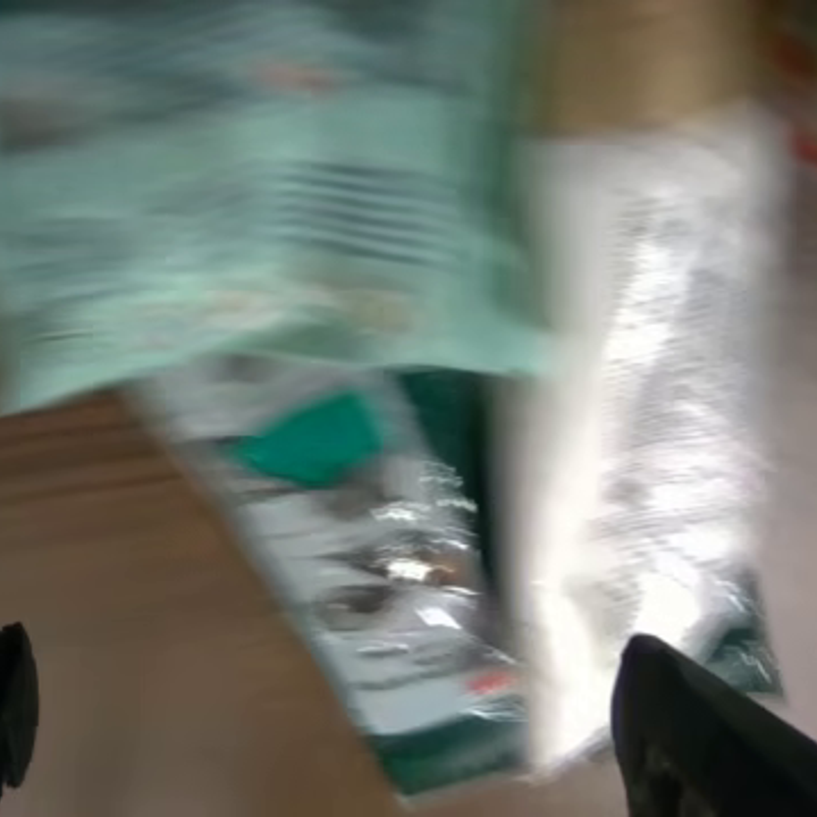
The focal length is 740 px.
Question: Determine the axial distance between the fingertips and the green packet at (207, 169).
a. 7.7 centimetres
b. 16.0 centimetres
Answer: a

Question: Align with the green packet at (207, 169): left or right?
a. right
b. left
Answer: b

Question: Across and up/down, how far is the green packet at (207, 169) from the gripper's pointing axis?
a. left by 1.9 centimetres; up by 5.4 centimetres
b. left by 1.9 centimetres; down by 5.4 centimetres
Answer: a

